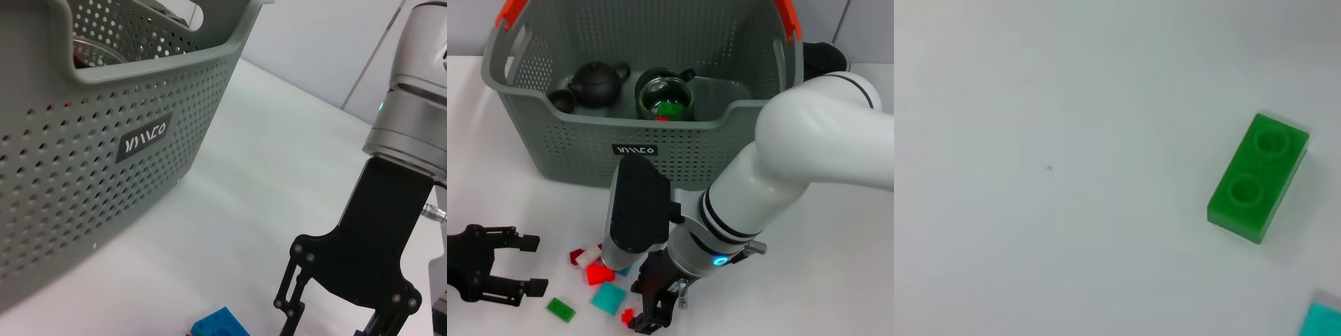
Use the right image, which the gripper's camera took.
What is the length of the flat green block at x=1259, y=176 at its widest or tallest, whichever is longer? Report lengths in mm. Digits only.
33

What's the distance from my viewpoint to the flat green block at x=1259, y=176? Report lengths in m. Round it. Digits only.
0.22

